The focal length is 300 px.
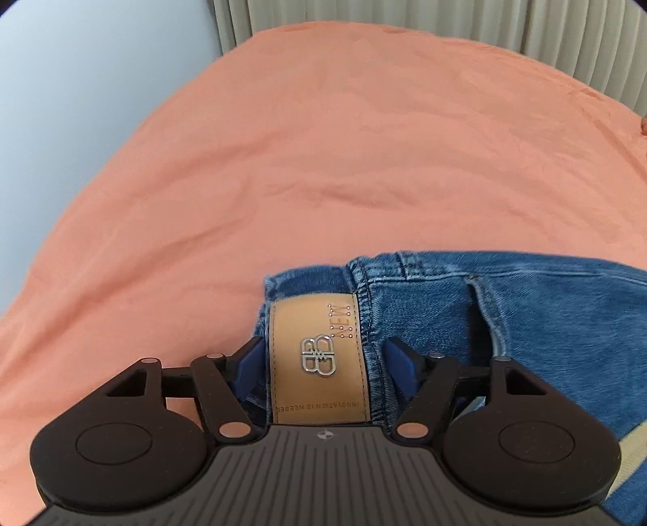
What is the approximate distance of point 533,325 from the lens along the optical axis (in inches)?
5.84

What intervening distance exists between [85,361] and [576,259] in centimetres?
34.3

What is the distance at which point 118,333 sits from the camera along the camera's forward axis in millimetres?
142

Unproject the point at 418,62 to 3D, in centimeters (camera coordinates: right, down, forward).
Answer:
(14.8, -33.5, 38.0)

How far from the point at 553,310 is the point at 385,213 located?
132 millimetres

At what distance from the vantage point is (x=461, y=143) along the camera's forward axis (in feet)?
0.813

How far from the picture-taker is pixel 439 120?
0.882 feet

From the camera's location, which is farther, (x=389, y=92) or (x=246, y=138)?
(x=389, y=92)

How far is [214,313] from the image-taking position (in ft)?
0.500

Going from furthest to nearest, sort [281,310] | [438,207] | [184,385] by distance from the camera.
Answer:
1. [438,207]
2. [281,310]
3. [184,385]

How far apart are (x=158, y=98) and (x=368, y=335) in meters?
1.070

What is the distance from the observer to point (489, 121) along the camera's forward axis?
0.280m

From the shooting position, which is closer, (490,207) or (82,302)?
(82,302)

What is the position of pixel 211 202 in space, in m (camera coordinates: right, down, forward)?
(-0.080, -0.048, 0.196)

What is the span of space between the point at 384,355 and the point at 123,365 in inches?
5.46

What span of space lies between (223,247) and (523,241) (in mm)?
206

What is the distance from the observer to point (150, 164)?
0.221 m

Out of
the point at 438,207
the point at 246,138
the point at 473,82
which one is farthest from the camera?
the point at 473,82

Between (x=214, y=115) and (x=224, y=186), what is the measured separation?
0.406 feet

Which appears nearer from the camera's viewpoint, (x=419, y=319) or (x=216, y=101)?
(x=419, y=319)

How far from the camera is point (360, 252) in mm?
175

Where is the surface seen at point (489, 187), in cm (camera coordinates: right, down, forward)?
(13.4, -6.9, 21.5)

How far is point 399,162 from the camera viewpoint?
22.6 centimetres
